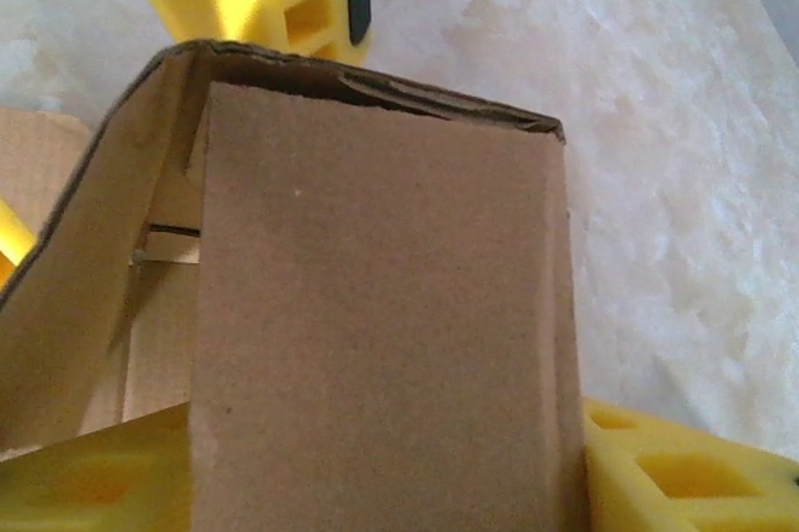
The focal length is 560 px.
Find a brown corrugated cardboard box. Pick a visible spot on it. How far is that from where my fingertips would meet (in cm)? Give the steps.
Where the fingertips would meet: at (393, 420), depth ≈ 9.3 cm
Brown corrugated cardboard box: at (358, 327), depth ≈ 6.1 cm
Forward = object depth - fingertip depth = 6.1 - 9.3 = -3.2 cm
Right of the fingertips ≈ -0.4 cm
Down from the fingertips ≈ -2.2 cm
Distance = √(forward² + right² + down²) = √((-3.2)² + (-0.4)² + (-2.2)²) = 3.9 cm
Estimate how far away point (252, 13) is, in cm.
9.9
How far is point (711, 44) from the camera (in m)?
0.358
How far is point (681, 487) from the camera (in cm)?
7.3
